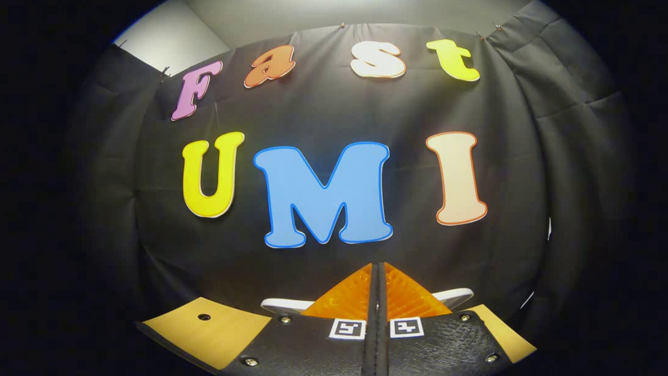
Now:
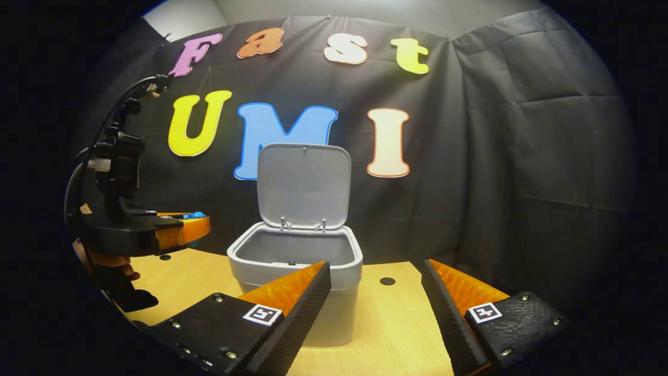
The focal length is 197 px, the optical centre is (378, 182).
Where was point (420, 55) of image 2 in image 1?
[464, 58]
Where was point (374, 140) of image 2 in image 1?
[440, 177]
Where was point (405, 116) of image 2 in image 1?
[472, 138]
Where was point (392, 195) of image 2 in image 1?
[466, 243]
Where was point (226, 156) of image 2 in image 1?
[252, 218]
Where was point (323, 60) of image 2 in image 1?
[352, 77]
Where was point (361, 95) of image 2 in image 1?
[412, 118]
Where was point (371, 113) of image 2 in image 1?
[430, 142]
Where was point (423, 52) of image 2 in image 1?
[465, 53]
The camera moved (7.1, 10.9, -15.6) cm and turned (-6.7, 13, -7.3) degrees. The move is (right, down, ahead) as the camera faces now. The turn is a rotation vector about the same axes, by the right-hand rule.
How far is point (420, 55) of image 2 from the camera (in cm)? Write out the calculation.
Match in image 1: (464, 58)
Lens distortion: too large to triangulate
Depth by eye: about 72.2 cm
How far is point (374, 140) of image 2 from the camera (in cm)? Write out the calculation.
Match in image 1: (440, 177)
Lens distortion: too large to triangulate
Depth by eye: about 69.1 cm
